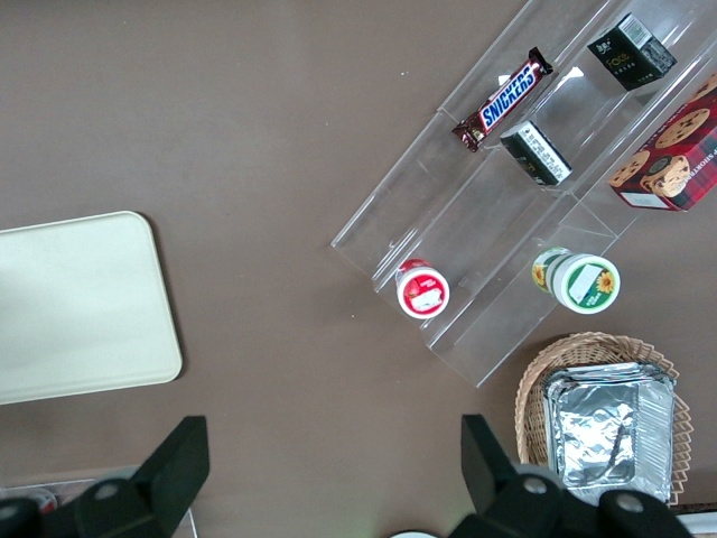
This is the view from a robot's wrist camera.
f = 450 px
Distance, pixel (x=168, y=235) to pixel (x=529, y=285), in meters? 0.499 m
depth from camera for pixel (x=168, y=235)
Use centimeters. 62.2 cm
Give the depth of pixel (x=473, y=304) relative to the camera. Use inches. 24.3 in
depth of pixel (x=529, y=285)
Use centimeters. 59.5 cm
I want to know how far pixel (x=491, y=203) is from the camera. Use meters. 0.601 m
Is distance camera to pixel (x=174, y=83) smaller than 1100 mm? yes
